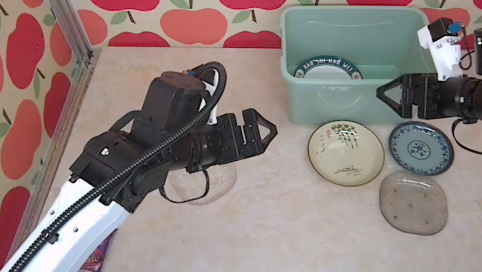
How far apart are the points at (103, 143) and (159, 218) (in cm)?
50.1
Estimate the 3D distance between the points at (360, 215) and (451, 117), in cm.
37.6
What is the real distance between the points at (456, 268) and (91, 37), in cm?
108.8
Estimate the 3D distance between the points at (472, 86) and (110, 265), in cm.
74.5
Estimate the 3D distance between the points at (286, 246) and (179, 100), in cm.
51.1
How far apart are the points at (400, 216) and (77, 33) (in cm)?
96.3
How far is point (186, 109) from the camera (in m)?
0.514
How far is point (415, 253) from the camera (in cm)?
87.9
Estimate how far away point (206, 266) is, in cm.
86.0
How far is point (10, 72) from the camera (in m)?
0.914
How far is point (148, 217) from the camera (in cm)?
92.3
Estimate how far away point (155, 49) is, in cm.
124.5
